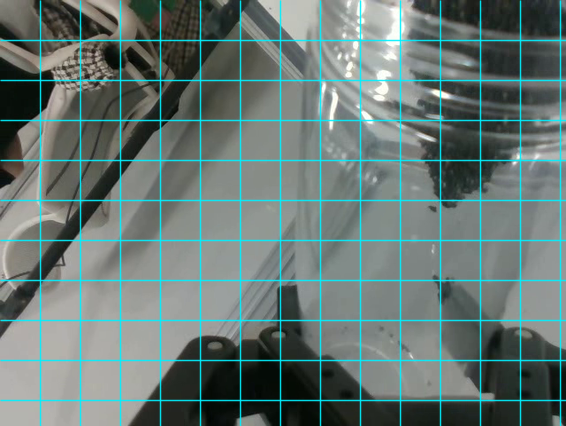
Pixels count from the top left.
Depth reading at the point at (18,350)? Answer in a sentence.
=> Seen from the camera, the point at (18,350) lies at a depth of 183 cm.
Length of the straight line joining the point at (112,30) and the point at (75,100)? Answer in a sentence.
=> Between the point at (112,30) and the point at (75,100), the distance is 24 cm.
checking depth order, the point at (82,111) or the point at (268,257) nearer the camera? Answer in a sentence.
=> For the point at (82,111) versus the point at (268,257), closer to the camera is the point at (268,257).
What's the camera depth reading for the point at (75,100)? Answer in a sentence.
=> Judging by eye, the point at (75,100) is 162 cm from the camera.
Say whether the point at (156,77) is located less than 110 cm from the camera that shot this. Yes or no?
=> no
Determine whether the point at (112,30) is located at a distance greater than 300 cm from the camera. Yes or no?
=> no
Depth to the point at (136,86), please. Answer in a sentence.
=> The point at (136,86) sits 178 cm from the camera.
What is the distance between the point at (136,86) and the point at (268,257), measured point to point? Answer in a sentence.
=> A straight line from the point at (136,86) to the point at (268,257) would be 97 cm long.
